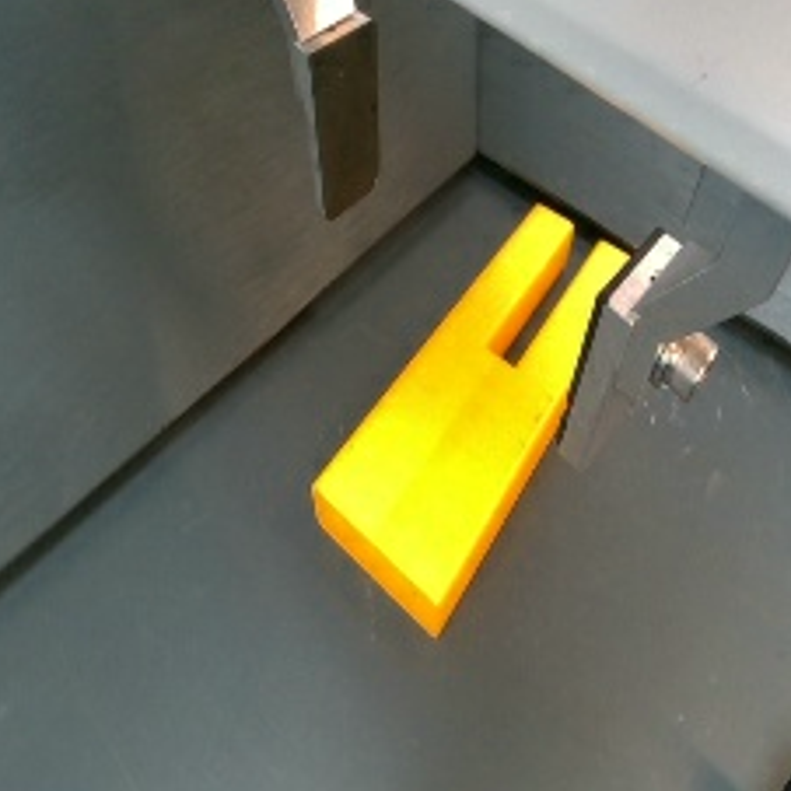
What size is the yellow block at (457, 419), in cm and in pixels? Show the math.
Actual size ≈ 14.9 cm
Edges: (370, 571), (569, 225)
Apparent size = √((569 - 370)² + (571 - 225)²) = 399 px
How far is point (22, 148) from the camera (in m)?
0.179
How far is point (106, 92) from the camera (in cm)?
19.3
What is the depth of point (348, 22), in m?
0.135
